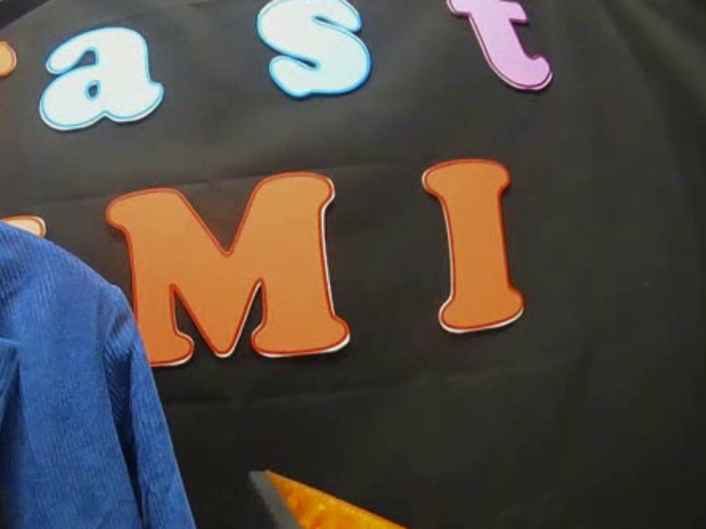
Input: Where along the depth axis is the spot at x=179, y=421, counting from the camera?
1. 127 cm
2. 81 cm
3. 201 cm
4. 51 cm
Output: 2. 81 cm
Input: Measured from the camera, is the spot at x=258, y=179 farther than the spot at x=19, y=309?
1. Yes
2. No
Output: 1. Yes
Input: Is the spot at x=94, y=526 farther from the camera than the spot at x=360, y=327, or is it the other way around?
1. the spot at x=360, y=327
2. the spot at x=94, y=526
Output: 1. the spot at x=360, y=327
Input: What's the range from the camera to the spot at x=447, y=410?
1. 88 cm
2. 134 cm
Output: 1. 88 cm
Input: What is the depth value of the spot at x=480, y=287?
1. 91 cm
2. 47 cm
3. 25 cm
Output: 1. 91 cm
